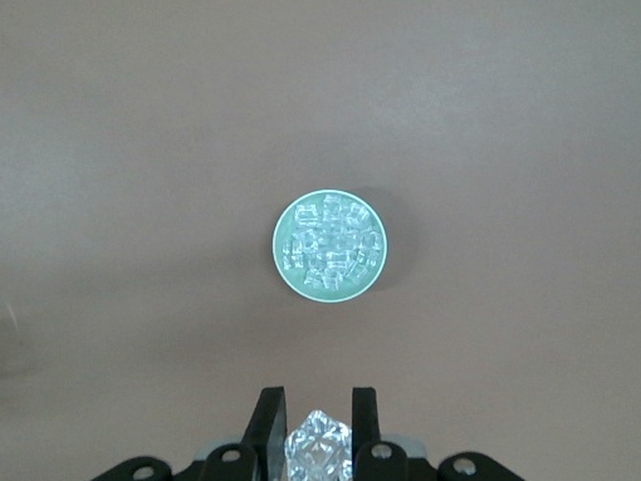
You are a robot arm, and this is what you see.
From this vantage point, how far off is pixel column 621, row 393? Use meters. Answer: About 0.617 m.
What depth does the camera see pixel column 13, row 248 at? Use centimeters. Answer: Roughly 66.4 cm from the viewpoint.
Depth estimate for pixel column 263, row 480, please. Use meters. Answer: Looks like 0.125 m.
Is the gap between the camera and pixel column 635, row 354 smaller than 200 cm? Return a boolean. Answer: true
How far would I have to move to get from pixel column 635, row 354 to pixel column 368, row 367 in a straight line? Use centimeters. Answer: Just about 34.8 cm.
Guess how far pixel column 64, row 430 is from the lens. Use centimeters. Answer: I'd estimate 70.2 cm.
